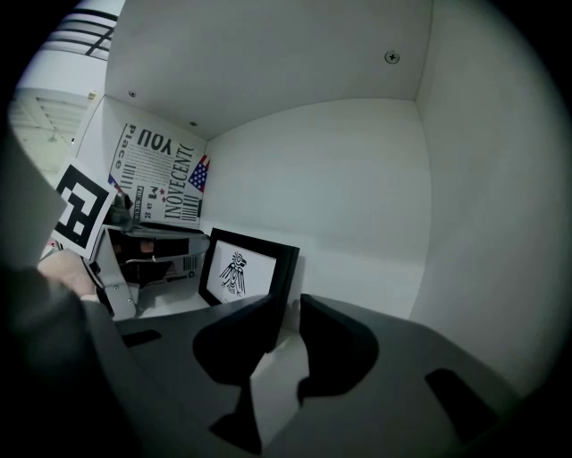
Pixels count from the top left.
farther target (pixel 251,148, pixel 391,309) - pixel 251,148
farther target (pixel 403,314, pixel 281,108) - pixel 281,108
farther target (pixel 364,322, pixel 277,182) - pixel 277,182
pixel 364,322–pixel 391,309 distance - 8.9 centimetres
range to pixel 325,127 - 13.8 centimetres
est. distance pixel 325,127 to pixel 281,108 - 7.8 centimetres
